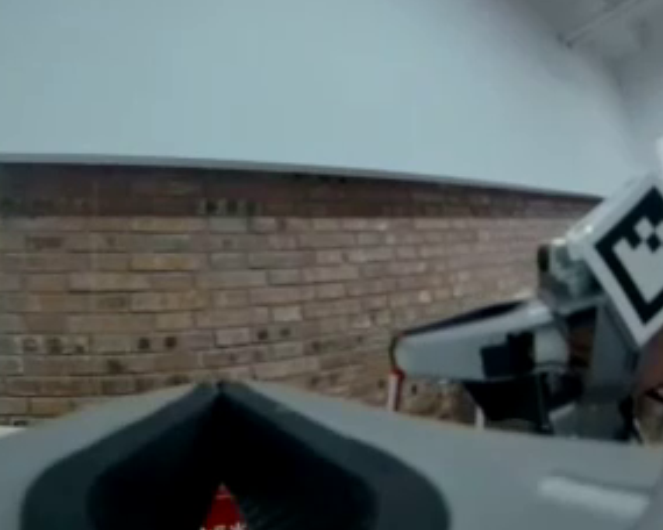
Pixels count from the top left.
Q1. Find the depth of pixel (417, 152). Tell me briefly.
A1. The range from the camera to pixel (417, 152) is 122.7 cm.

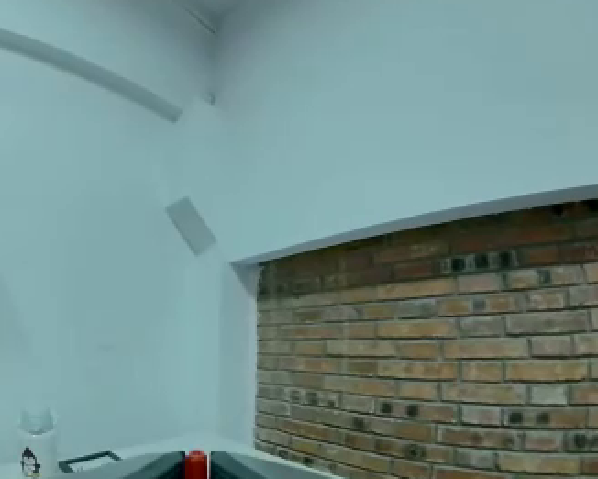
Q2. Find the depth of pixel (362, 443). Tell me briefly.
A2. The range from the camera to pixel (362, 443) is 70.4 cm.

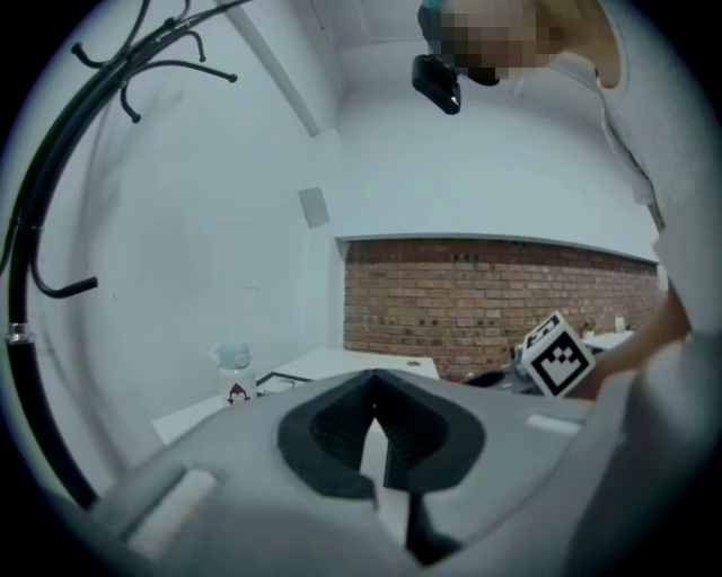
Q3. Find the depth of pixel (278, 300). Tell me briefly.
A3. The range from the camera to pixel (278, 300) is 69.9 cm.

